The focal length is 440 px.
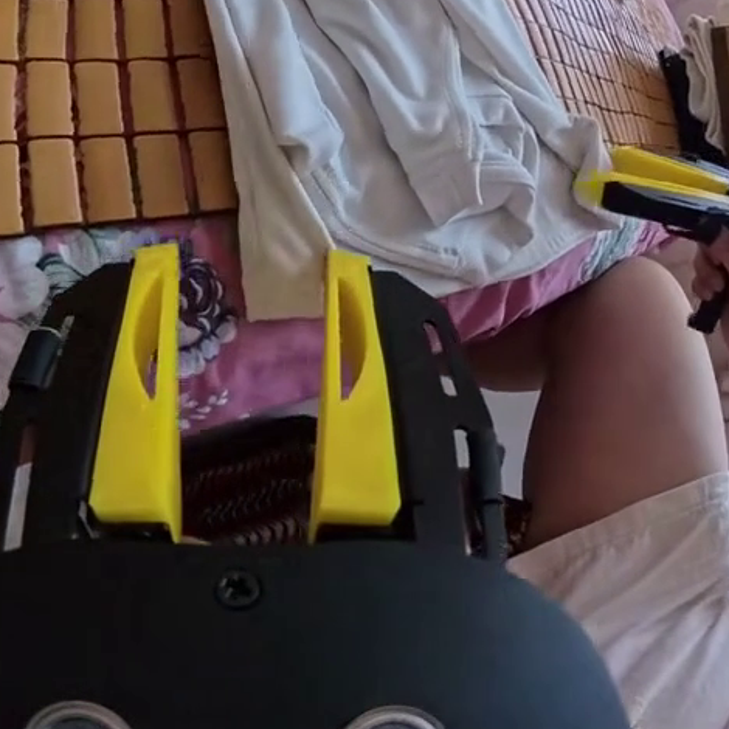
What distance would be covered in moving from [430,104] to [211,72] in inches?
5.71

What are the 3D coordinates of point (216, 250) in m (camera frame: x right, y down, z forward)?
(-0.080, -0.061, 0.224)

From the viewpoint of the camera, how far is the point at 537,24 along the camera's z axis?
0.412 m

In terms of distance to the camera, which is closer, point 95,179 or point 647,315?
point 95,179

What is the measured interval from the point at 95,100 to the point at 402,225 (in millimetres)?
203

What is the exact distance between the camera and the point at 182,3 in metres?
0.186

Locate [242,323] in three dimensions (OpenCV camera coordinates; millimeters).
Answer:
(-69, -22, 244)

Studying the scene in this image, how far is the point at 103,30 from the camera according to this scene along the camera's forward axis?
0.164 metres

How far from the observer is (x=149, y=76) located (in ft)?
0.606

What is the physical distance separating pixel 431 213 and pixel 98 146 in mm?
208

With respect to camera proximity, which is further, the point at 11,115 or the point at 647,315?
the point at 647,315

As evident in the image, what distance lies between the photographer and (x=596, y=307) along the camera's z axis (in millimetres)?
537

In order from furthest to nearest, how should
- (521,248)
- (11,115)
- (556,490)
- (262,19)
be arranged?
(556,490)
(521,248)
(262,19)
(11,115)

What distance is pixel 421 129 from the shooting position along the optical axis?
0.251 metres

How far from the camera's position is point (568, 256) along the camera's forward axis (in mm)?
464

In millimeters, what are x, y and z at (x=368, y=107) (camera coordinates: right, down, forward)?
(9, -163, 252)

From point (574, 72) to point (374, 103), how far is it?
400mm

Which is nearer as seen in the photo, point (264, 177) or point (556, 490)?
point (264, 177)

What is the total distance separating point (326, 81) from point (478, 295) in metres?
0.215

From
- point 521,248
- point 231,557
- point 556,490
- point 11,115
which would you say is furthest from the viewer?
point 556,490

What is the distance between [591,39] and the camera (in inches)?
20.16

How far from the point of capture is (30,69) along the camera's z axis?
0.476 feet

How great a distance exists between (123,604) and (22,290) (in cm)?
18.9
